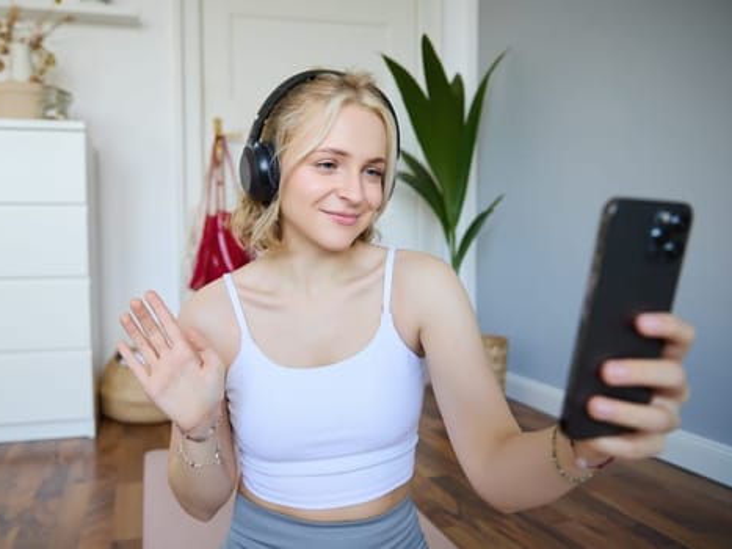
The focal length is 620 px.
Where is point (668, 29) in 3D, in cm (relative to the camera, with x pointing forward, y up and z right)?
(199, 73, 88)

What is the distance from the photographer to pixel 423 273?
0.79 m

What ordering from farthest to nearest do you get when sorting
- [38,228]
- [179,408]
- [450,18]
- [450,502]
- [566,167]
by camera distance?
[450,18]
[566,167]
[38,228]
[450,502]
[179,408]

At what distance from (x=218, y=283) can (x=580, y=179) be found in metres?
1.83

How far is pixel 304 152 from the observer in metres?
0.72

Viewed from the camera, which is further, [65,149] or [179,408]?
[65,149]

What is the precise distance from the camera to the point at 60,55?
2.46 metres

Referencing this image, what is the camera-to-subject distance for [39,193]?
2.00 meters

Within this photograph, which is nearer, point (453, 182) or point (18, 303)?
point (18, 303)

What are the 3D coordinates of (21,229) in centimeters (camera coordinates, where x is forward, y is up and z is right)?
(199, 15, -117)

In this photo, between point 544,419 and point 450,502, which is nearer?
point 450,502

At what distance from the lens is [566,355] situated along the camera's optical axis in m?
2.42

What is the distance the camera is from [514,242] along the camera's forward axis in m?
2.70

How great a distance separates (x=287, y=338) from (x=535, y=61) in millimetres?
2123

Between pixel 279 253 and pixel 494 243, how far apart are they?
2.13 meters

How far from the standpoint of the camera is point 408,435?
815mm

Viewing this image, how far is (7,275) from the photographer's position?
199 cm

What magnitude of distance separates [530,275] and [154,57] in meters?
1.83

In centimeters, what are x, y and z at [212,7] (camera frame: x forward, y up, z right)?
(267, 117, -68)

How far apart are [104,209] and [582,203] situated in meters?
1.91

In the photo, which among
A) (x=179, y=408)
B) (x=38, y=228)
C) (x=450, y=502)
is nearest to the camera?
(x=179, y=408)

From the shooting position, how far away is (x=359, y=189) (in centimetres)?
72

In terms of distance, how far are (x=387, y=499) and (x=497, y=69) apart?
234cm
